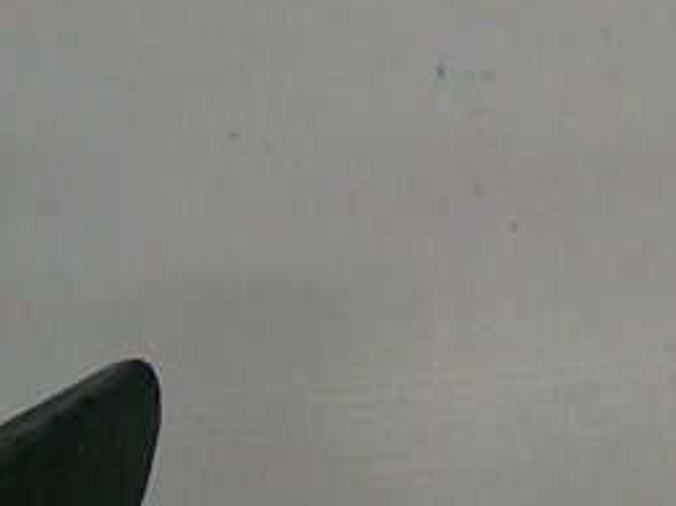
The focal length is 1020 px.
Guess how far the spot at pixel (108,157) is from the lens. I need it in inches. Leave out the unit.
13.7
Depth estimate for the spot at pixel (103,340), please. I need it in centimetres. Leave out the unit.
33.2
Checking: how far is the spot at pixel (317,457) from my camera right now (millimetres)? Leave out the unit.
328
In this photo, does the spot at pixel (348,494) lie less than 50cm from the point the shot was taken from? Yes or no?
Yes.
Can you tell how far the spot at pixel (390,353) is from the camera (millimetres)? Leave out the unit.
338
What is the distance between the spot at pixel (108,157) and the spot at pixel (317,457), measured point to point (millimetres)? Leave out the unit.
119
